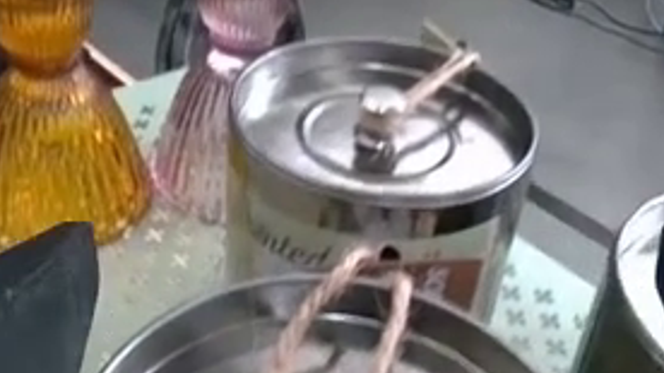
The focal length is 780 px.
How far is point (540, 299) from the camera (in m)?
0.26
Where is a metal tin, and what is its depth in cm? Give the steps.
Pixel: (427, 198)
Endpoints: (232, 148), (525, 188)
Apparent size = sqrt((525 - 232)^2 + (188 - 148)^2) = 296 px
True size: about 6.7 cm
Depth = focal length * true size / apparent size = 780 * 6.7 / 296 = 17.7 cm
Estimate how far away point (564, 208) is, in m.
1.96
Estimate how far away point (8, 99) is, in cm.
25.7
